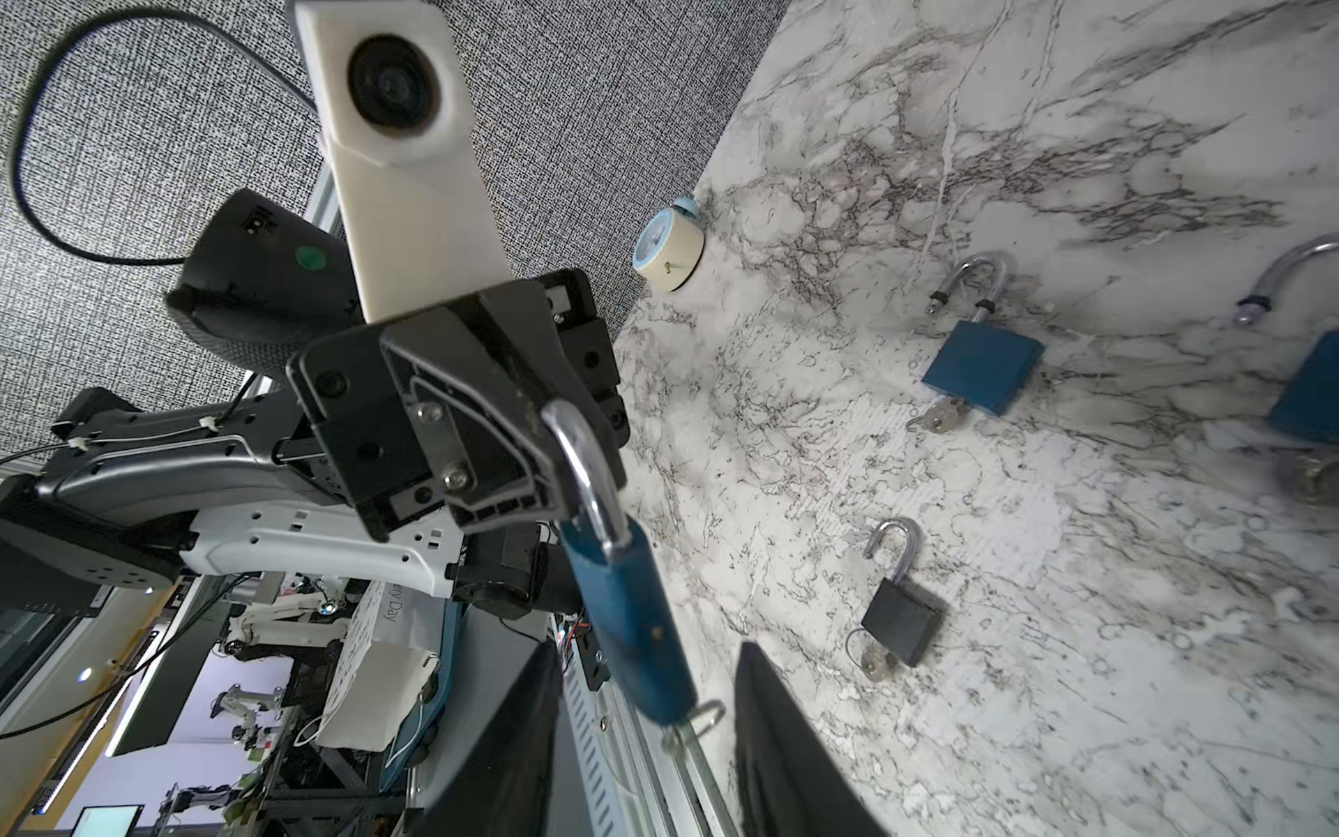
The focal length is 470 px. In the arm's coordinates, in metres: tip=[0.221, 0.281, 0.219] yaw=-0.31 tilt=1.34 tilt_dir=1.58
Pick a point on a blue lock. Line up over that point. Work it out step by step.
Blue lock: pixel (983, 364)
Going straight down, the gripper lands at: (644, 668)
Offset right in the picture ≈ 0.055 m
Offset up in the picture ≈ 0.150 m
Picture right, in the arm's axes = (cos(yaw), sin(yaw)) = (cos(-0.31), sin(-0.31)) = (0.952, -0.305)
Picture up, in the arm's axes = (-sin(yaw), cos(yaw)) = (0.305, 0.952)
Move = offset right · picture right + offset up · picture up = 0.055 · (0.952, -0.305) + 0.150 · (0.305, 0.952) = (0.098, 0.126) m
Target = tip + move = (0.221, 0.281) + (0.098, 0.126) = (0.319, 0.407) m
Length of the move = √(0.098² + 0.126²) = 0.160 m
Lined up to begin with (within 0.02 m)? 0.160 ≥ 0.02, so no
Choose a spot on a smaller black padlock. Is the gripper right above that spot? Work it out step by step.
Smaller black padlock: pixel (899, 620)
Going straight down, the gripper lands at: (644, 668)
Offset right in the picture ≈ -0.035 m, ignoring height (the point only appears right of the landing spot because of the viewpoint)
Offset up in the picture ≈ 0.053 m
Picture right, in the arm's axes = (cos(yaw), sin(yaw)) = (cos(-0.31), sin(-0.31)) = (0.952, -0.305)
Picture up, in the arm's axes = (-sin(yaw), cos(yaw)) = (0.305, 0.952)
Move = offset right · picture right + offset up · picture up = -0.035 · (0.952, -0.305) + 0.053 · (0.305, 0.952) = (-0.017, 0.061) m
Target = tip + move = (0.221, 0.281) + (-0.017, 0.061) = (0.204, 0.342) m
Length of the move = √((-0.017)² + 0.061²) = 0.063 m
Lined up (within 0.02 m)? 0.063 ≥ 0.02, so no
